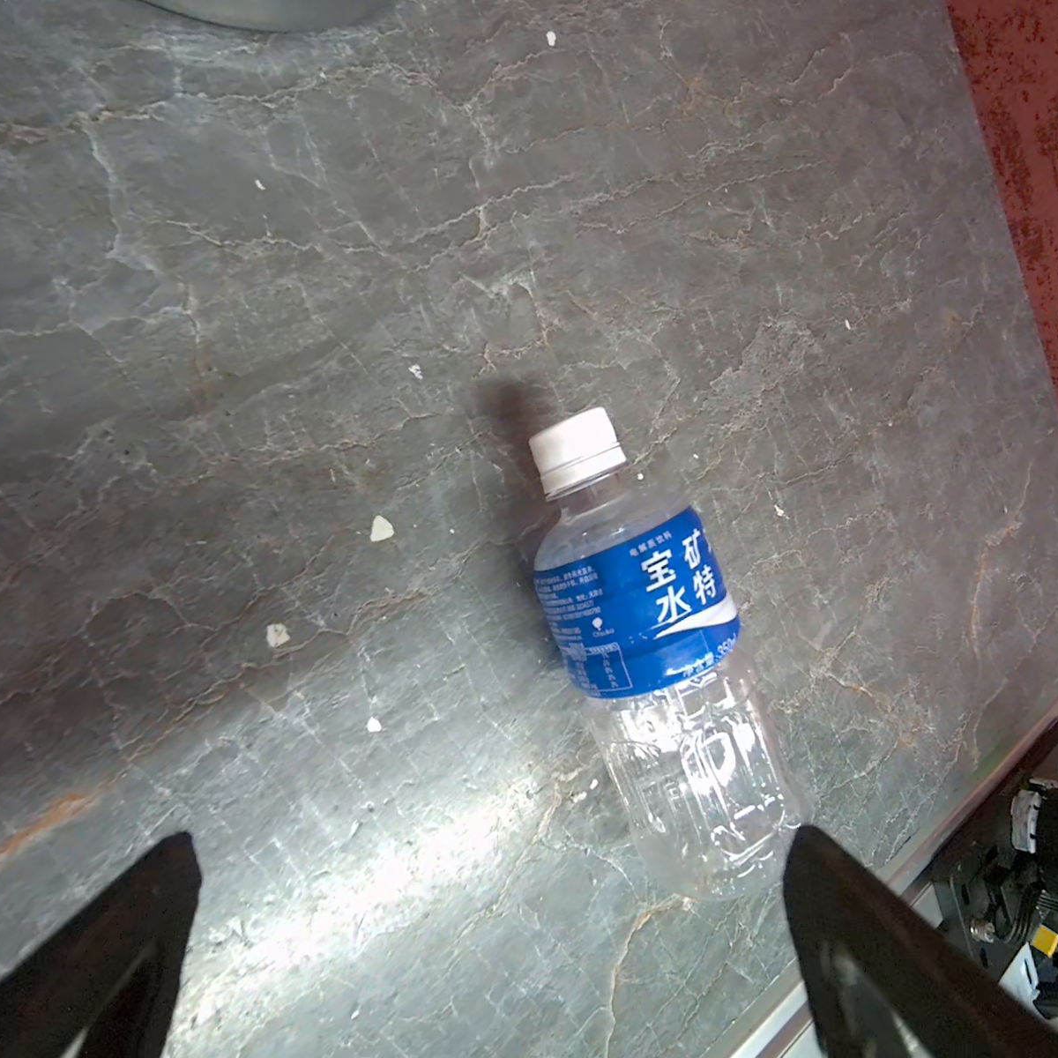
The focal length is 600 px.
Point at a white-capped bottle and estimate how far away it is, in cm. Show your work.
Location: (641, 611)
Opposite edges: (580, 688), (740, 625)
Apparent size = √((740 - 580)² + (688 - 625)²) = 172 px
True size ≈ 5.7 cm
Depth = focal length × true size / apparent size = 600 × 5.7 / 172 = 19.9 cm
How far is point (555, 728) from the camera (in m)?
0.24
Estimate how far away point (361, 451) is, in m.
0.21
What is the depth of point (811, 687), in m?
0.31
